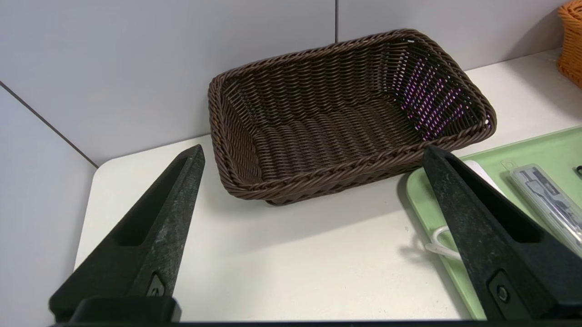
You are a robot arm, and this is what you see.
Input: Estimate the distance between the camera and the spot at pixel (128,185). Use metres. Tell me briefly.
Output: 0.431 metres, roughly.
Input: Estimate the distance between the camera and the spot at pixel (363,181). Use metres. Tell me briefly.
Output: 0.368 metres, roughly.
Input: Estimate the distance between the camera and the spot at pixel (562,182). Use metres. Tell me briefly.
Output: 0.348 metres, roughly.
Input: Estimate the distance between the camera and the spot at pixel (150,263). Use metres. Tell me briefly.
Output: 0.072 metres, roughly.
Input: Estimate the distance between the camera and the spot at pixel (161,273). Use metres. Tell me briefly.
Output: 0.078 metres, roughly.
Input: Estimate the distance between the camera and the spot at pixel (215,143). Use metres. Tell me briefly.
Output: 0.320 metres, roughly.
